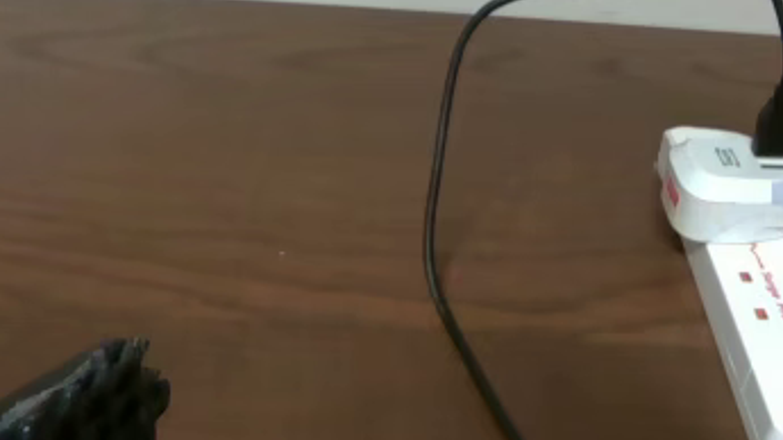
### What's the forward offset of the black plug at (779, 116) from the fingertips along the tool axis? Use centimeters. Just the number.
23.6

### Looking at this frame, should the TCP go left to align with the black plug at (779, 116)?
no

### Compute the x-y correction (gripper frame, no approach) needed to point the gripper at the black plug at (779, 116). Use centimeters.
right 13.0 / down 6.7

